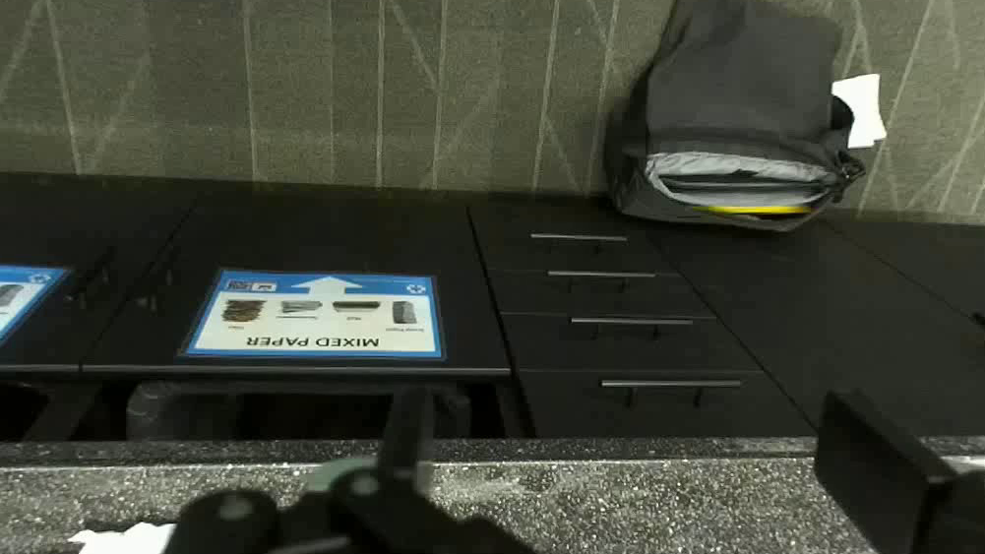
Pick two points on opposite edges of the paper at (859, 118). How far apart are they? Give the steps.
Actual size ≈ 13.7 cm
Endpoints: (854, 76), (863, 147)
Size in the image = √((863 − 854)² + (147 − 76)²) = 72 px
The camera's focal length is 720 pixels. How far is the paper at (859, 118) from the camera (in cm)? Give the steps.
Distance = focal length × actual size ÷ size in the image = 720 × 13.7 ÷ 72 = 137.0 cm
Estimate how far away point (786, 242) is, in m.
1.289
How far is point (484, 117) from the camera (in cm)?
134.6
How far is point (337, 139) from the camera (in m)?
1.329
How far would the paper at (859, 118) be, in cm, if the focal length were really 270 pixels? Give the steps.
Distance = focal length × actual size ÷ size in the image = 270 × 13.7 ÷ 72 = 51.4 cm
